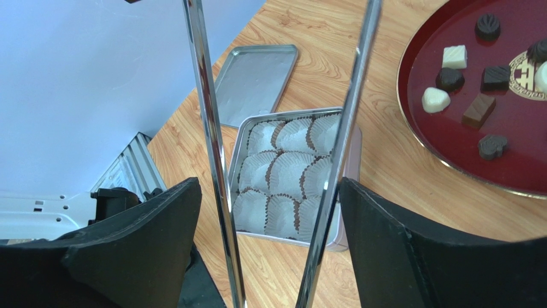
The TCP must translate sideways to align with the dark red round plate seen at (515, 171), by 26 cm right.
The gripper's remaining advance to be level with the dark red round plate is 9 cm.
